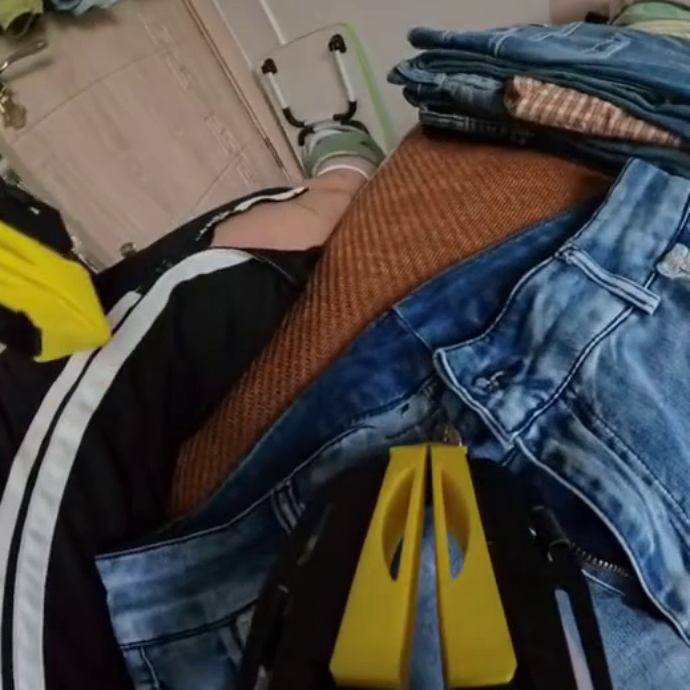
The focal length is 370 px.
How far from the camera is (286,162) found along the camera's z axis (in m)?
1.725

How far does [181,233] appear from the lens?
349 mm

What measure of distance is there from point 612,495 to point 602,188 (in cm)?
29.8

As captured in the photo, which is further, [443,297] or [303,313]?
[303,313]

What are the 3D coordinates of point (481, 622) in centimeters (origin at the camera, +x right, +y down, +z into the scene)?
(2.3, 5.0, 5.1)

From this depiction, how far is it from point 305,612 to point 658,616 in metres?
0.160

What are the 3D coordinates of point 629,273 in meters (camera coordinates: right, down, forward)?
(0.175, -0.059, 0.195)

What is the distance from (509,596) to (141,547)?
0.251 metres

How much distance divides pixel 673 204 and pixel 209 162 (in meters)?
1.512

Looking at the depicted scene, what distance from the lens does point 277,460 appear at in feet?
0.779

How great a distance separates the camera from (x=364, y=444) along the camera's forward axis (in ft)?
0.654

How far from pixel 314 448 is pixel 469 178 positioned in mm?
308

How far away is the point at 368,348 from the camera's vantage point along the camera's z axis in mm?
247

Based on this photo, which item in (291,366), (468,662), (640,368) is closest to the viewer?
(468,662)

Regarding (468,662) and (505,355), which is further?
(505,355)

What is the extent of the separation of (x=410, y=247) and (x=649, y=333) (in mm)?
212

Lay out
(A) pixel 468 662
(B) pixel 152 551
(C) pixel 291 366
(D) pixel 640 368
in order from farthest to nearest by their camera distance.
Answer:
(C) pixel 291 366, (B) pixel 152 551, (D) pixel 640 368, (A) pixel 468 662

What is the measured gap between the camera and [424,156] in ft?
1.436

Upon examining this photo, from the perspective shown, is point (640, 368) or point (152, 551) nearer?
point (640, 368)

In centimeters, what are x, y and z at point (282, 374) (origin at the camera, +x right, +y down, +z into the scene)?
(-5.1, 2.2, 30.8)

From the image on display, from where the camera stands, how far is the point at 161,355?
27.2 centimetres

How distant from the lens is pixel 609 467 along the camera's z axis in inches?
5.30

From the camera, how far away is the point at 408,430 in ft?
0.652
